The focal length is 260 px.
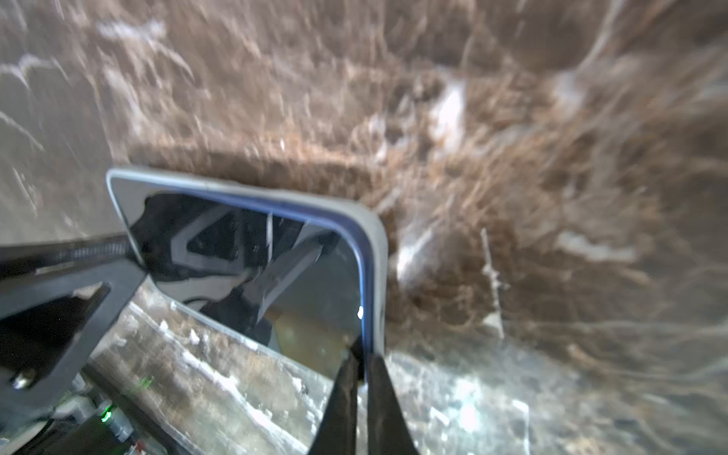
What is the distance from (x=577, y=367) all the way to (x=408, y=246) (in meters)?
0.058

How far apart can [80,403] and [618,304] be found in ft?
1.773

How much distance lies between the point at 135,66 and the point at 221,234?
0.257ft

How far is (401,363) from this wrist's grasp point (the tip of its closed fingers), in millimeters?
18

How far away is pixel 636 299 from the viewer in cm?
6.2

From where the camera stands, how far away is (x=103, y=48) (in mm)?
117

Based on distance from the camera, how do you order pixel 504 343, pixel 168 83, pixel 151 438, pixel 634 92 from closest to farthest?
1. pixel 634 92
2. pixel 504 343
3. pixel 168 83
4. pixel 151 438

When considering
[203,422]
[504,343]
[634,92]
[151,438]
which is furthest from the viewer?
[151,438]

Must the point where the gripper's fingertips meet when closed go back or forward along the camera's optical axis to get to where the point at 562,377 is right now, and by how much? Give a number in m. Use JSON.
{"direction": "back", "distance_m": 0.018}

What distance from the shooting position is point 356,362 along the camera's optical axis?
0.296 feet

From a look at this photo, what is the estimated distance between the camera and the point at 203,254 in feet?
0.407

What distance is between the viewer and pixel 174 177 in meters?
0.113

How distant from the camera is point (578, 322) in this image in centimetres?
6.9

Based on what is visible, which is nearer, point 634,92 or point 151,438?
point 634,92

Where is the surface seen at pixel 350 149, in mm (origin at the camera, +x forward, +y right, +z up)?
(81, -4, 23)

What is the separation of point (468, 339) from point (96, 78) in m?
0.204

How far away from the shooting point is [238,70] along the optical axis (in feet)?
0.294

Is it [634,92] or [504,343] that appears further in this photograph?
[504,343]

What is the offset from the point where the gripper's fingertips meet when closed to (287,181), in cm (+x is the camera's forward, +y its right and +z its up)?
(0.2, -2.8, 6.6)

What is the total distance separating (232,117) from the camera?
98 mm

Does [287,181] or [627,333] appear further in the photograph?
[287,181]

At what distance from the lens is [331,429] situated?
6.2cm

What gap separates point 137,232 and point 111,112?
6.0 centimetres

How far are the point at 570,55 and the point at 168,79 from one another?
137mm

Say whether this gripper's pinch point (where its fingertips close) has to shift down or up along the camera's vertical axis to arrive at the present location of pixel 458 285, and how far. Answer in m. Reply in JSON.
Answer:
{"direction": "up", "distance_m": 0.033}

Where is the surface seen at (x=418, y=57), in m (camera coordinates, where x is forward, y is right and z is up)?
(0.065, 0.014, 0.040)

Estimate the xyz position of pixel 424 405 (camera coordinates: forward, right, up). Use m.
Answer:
(0.104, 0.025, -0.069)
